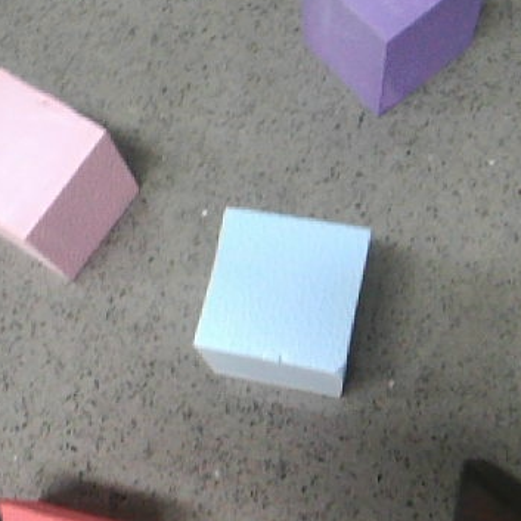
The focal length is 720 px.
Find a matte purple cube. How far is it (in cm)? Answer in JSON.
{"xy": [383, 40], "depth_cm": 30.7}
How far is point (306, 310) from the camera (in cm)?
27.7
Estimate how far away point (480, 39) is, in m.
0.37
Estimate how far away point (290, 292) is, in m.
0.28
